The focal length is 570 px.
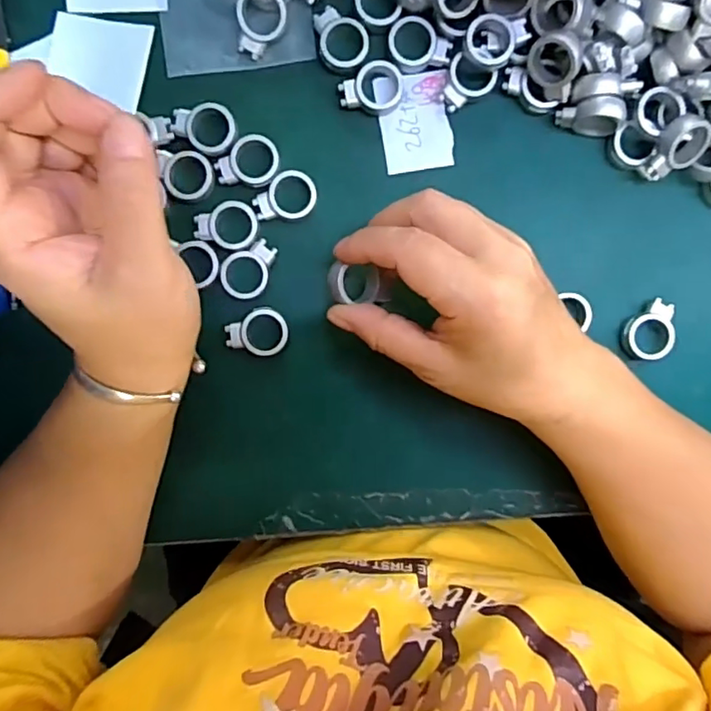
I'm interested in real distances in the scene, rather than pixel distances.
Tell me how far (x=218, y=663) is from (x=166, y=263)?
5.93 inches

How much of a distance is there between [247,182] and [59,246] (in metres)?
0.134

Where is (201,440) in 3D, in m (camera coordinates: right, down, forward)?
(-0.086, 0.047, 0.319)

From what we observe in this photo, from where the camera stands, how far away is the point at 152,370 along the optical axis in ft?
0.745

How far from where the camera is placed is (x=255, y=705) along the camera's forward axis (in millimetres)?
202

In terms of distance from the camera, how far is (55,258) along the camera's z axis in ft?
0.633

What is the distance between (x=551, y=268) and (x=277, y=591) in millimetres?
228

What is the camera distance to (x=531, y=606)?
0.259 m

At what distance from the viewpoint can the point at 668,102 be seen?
12.01 inches

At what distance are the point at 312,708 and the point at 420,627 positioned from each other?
62mm

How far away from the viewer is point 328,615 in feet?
0.810

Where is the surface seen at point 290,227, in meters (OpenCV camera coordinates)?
(-0.036, -0.070, 0.314)

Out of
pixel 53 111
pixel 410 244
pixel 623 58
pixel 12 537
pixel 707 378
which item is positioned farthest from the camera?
pixel 707 378

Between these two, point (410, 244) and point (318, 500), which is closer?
point (410, 244)

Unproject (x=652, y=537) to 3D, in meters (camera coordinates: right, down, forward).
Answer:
(0.139, 0.085, 0.267)

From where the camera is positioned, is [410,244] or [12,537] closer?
[410,244]

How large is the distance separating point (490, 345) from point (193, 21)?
0.238 m

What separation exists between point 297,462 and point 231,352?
0.239 ft

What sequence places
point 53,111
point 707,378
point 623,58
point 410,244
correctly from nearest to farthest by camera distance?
point 53,111 < point 410,244 < point 623,58 < point 707,378

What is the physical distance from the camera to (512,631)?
0.804 feet

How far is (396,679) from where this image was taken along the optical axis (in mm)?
229

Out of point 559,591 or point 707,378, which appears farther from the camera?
point 707,378

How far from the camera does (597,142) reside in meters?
0.316
